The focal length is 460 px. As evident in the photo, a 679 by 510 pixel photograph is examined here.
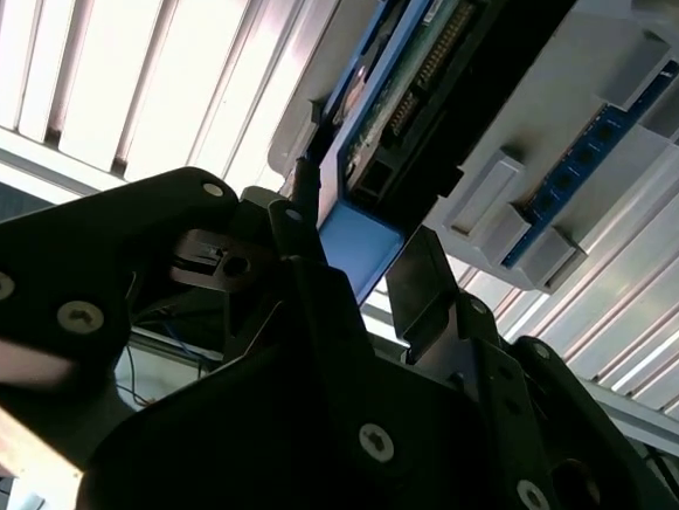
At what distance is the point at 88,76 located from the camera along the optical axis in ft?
0.815

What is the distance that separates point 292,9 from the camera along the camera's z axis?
23.6 centimetres

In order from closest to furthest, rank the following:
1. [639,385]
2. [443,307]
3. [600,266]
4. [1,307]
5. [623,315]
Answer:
[1,307] < [443,307] < [600,266] < [623,315] < [639,385]

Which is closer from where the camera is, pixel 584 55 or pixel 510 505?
pixel 510 505

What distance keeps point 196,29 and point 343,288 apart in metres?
0.208

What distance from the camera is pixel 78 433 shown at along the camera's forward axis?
60 millimetres

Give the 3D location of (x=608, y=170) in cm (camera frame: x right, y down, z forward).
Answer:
(16.3, -5.1, 28.2)

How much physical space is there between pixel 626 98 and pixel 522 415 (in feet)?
0.731

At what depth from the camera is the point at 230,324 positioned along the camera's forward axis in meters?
0.103

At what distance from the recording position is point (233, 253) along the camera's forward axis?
101mm

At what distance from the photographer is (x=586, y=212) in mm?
296

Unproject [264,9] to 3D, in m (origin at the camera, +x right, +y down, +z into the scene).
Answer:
(-0.039, -0.127, 0.235)

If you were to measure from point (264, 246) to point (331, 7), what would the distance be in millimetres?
181

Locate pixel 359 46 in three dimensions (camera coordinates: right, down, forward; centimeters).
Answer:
(1.0, -10.6, 23.2)

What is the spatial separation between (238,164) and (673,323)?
1.117 ft

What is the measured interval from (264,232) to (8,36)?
0.231 m

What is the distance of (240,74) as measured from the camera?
0.825 feet

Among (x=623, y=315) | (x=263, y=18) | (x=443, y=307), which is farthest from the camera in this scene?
(x=623, y=315)

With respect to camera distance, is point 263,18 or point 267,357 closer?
point 267,357

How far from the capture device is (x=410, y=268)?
0.474 feet

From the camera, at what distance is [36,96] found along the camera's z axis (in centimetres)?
25.3

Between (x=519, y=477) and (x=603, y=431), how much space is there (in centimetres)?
3.8

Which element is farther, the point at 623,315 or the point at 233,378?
the point at 623,315
